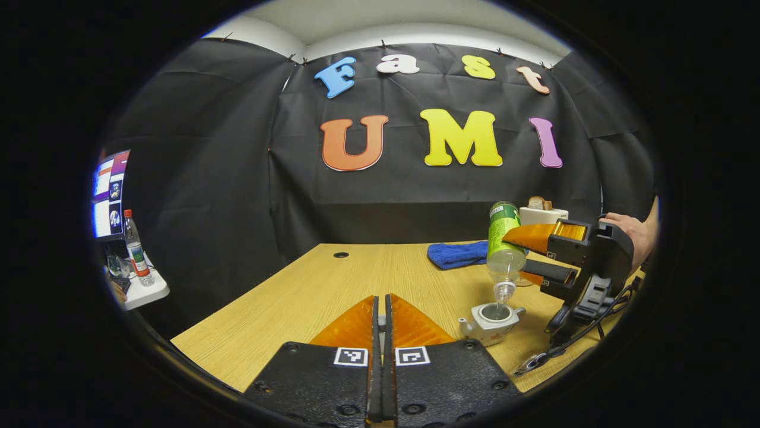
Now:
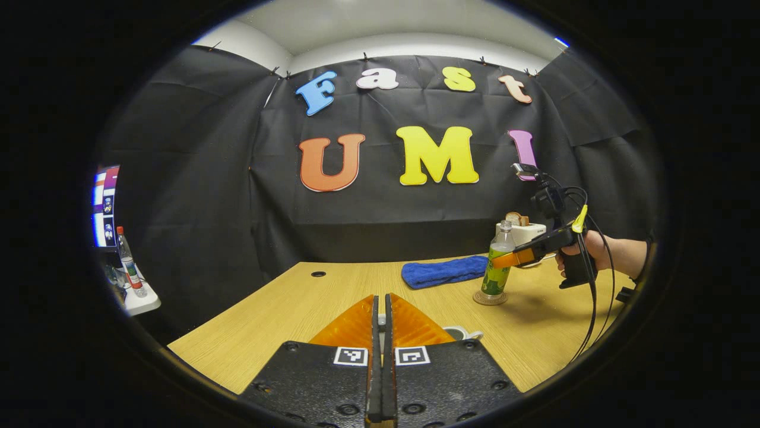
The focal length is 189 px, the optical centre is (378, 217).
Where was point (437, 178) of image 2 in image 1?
[462, 160]
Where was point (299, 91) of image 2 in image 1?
[318, 76]
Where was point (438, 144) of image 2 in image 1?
[462, 126]
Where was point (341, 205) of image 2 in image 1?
[364, 184]
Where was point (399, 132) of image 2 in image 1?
[423, 114]
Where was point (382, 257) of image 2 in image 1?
[408, 237]
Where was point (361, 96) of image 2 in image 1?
[382, 80]
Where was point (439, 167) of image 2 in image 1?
[463, 149]
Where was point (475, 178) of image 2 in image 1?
[499, 161]
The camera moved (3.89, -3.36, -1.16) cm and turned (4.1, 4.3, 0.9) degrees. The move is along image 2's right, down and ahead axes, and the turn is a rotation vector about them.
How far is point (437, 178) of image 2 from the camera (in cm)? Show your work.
In image 1: (462, 160)
Lens distortion: too large to triangulate
Depth ~ 69.6 cm
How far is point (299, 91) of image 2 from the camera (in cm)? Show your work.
In image 1: (318, 76)
Lens distortion: too large to triangulate
Depth ~ 75.3 cm
